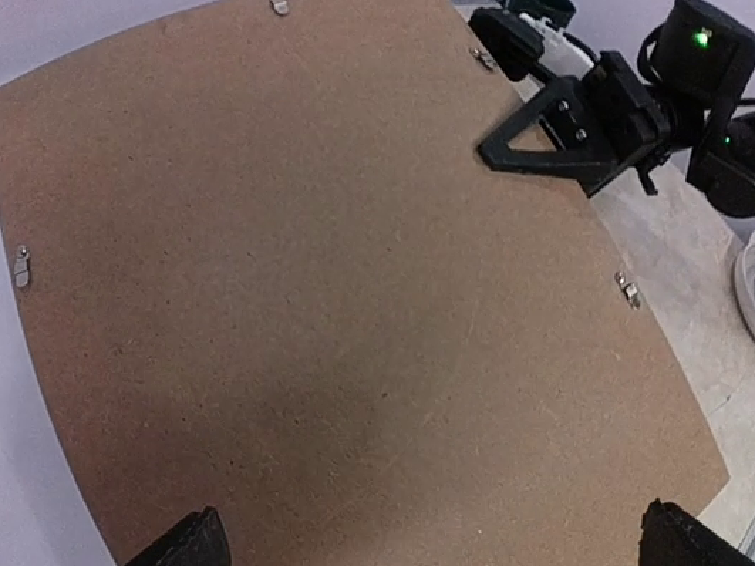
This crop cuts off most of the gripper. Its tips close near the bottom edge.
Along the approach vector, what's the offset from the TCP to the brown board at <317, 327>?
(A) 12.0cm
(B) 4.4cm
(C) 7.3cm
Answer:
A
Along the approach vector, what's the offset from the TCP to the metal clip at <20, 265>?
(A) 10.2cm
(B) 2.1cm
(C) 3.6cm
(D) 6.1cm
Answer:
A
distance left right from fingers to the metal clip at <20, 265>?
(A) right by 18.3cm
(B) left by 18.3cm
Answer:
B
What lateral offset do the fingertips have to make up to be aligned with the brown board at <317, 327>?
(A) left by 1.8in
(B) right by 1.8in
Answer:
A
